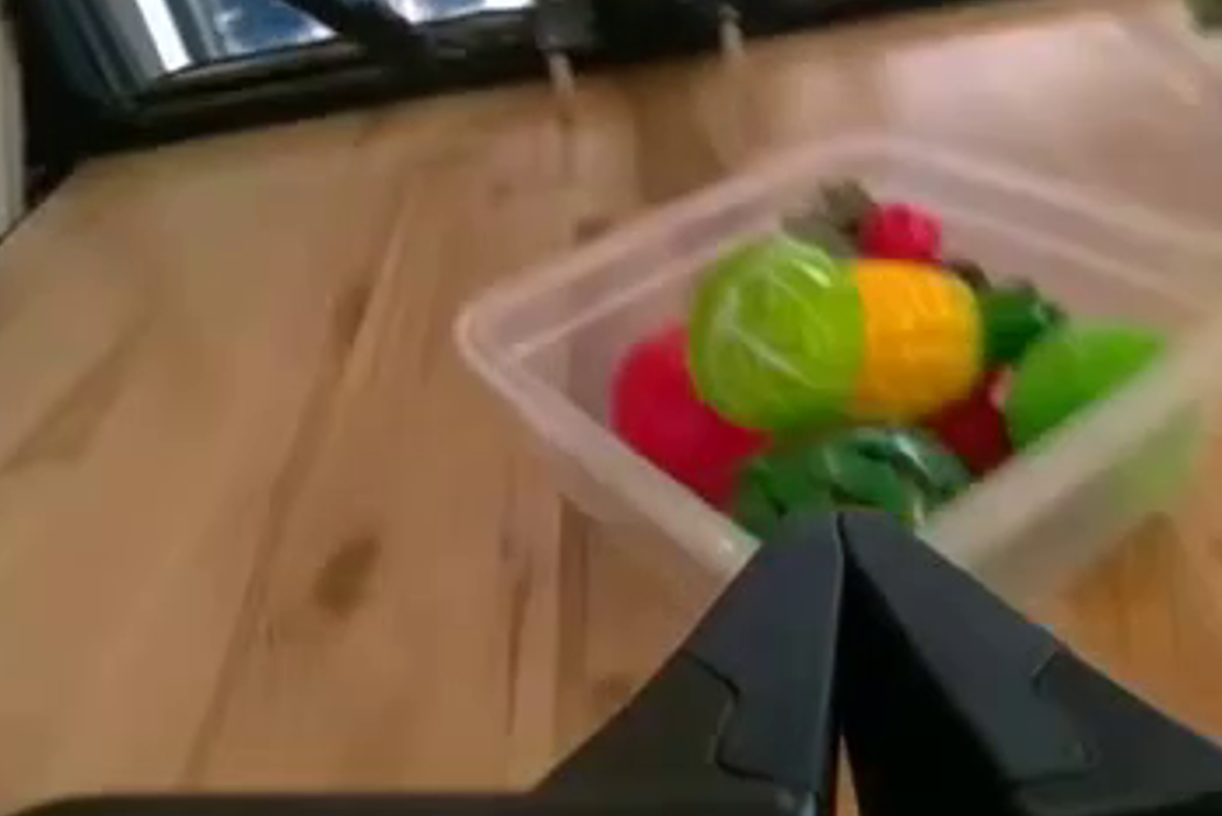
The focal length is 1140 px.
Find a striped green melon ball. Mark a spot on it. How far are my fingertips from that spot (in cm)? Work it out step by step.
Where the fingertips would meet: pixel (836, 557), depth ≈ 10.9 cm
Striped green melon ball: pixel (775, 327), depth ≈ 28.4 cm
Forward = object depth − fingertip depth = 28.4 − 10.9 = 17.5 cm
Right of the fingertips ≈ 0.2 cm
Down from the fingertips ≈ -2.8 cm
Distance = √(forward² + right² + down²) = √(17.5² + 0.2² + (-2.8)²) = 17.7 cm
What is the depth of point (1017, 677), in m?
0.070
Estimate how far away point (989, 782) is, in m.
0.060
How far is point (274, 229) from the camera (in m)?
0.617
